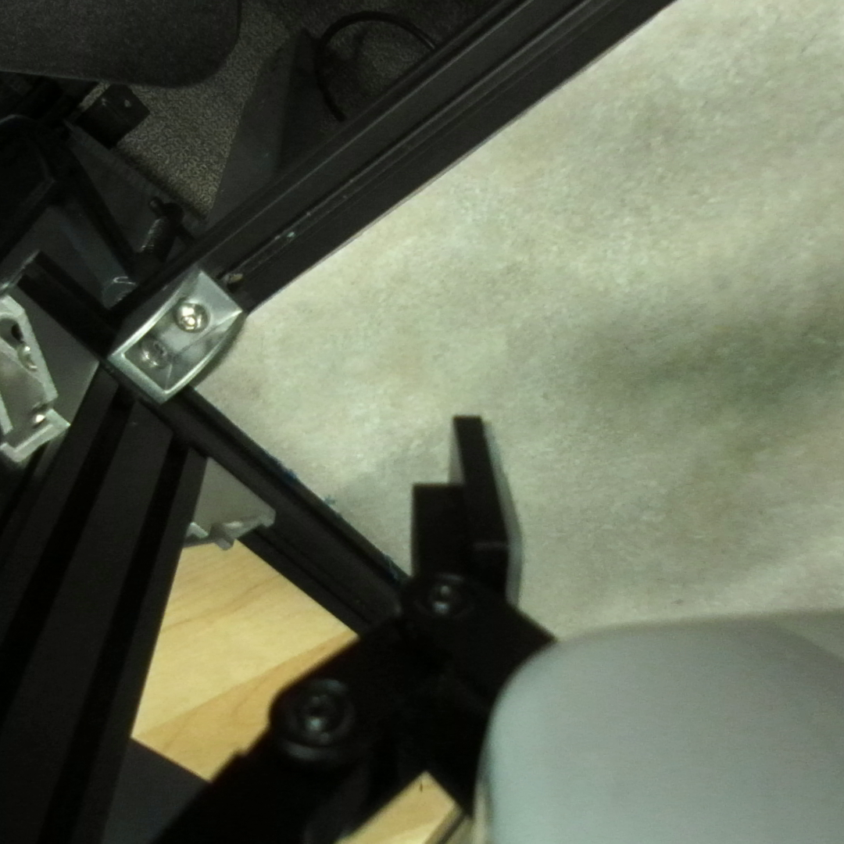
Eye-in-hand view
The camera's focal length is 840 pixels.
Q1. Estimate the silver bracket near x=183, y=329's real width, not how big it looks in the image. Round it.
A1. 2 cm

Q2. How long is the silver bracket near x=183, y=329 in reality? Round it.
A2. 3 cm

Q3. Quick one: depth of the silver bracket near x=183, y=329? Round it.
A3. 23 cm

